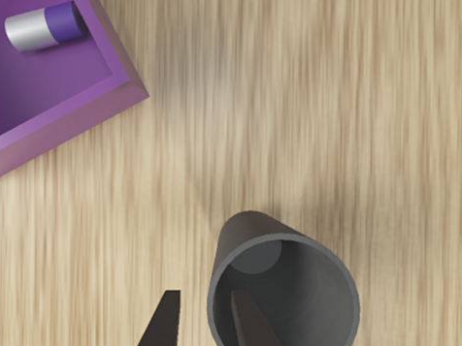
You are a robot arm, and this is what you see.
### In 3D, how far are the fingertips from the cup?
10.3 cm

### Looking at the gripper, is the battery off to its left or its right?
Left

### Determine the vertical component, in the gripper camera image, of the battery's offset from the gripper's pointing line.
Up by 14.3 cm

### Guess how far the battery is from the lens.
20.9 cm

